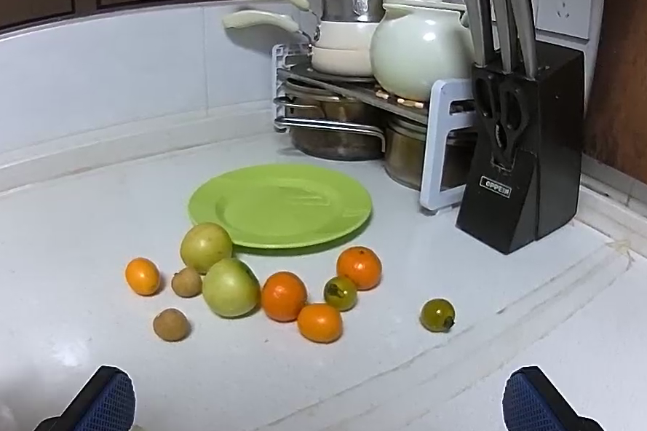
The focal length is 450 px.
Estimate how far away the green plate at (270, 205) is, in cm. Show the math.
Physical size ≈ 22.2 cm
Opposite edges: (188, 206), (371, 206)
Size in the image = 371 − 188 = 183 px
Depth = focal length × physical size ÷ size in the image = 450 × 22.2 ÷ 183 = 54.6 cm
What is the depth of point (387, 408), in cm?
30.2
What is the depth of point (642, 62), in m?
0.401
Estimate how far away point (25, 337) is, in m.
0.341
